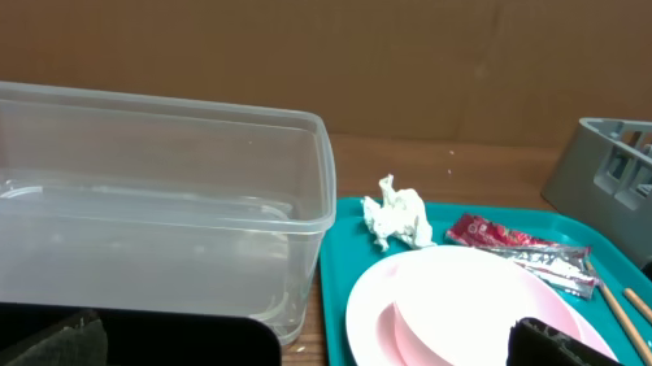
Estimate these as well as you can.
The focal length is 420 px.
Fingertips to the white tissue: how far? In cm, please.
31.5 centimeters.
